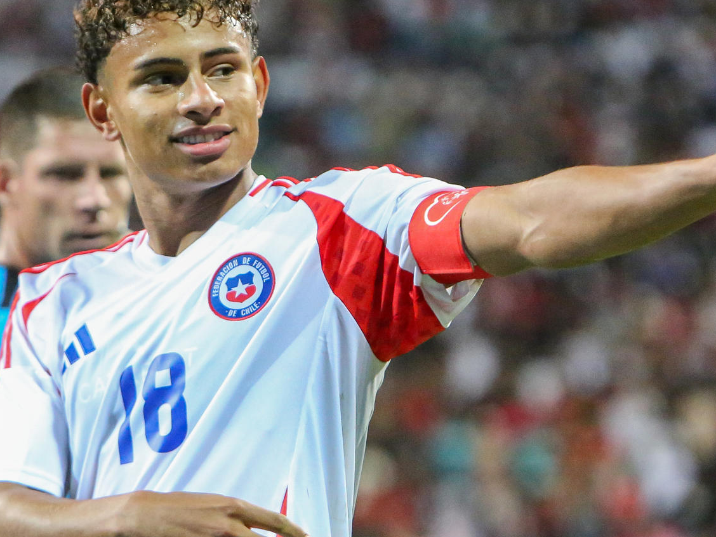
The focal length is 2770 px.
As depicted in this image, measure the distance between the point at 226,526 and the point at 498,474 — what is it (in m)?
15.7

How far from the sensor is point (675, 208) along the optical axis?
3.84 m

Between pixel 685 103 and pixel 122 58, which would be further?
pixel 685 103

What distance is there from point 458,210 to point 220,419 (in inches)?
26.6

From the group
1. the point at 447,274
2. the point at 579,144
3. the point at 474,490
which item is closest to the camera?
the point at 447,274

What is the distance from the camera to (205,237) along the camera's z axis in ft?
17.0

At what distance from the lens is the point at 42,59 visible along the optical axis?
98.1 feet

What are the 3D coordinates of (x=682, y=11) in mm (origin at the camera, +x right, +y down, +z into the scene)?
(3373, -2674, 28793)

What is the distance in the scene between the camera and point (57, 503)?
479 cm

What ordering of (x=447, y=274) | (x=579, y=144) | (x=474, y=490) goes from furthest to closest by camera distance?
(x=579, y=144) → (x=474, y=490) → (x=447, y=274)

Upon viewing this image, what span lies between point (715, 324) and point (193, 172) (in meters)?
17.0

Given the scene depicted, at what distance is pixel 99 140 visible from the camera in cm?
766

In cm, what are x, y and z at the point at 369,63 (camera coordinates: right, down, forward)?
(12, -215, 2918)

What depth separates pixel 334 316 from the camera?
484 centimetres

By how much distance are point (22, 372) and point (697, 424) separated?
1530cm

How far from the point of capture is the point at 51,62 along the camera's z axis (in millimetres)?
29273

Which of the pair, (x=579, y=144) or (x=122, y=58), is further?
(x=579, y=144)

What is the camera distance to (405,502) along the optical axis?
2028 centimetres

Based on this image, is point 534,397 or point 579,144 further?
point 579,144

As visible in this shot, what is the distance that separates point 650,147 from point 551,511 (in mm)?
7351

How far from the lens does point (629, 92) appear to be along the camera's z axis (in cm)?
2705

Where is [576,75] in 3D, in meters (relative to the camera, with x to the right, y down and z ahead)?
(2.17, -1.92, 27.57)

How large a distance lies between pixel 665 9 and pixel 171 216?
78.7 ft
